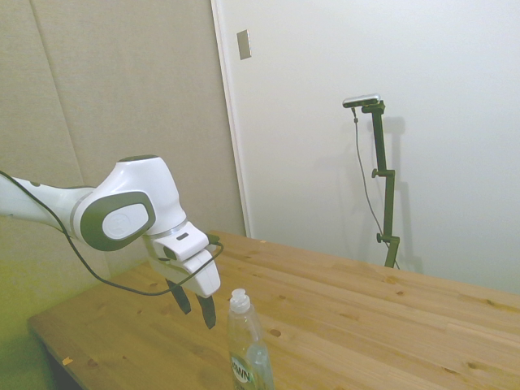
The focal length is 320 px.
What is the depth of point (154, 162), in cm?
53.3
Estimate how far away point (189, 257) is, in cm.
53.9
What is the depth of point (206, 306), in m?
0.599
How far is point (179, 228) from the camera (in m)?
0.563
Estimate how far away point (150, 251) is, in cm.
57.0
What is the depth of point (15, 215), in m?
0.486
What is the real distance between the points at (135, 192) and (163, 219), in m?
0.072
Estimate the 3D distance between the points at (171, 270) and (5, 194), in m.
0.289
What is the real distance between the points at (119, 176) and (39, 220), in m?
0.150
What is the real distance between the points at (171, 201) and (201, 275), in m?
0.135
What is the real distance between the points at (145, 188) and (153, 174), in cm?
2.7
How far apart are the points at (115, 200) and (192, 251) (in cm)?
14.5
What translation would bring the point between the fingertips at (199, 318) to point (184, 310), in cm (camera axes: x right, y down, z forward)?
-3.5, -0.8, 2.1
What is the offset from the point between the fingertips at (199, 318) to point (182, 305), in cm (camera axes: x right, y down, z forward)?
-3.9, -2.1, 1.6
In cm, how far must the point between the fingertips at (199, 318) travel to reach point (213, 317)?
5.4
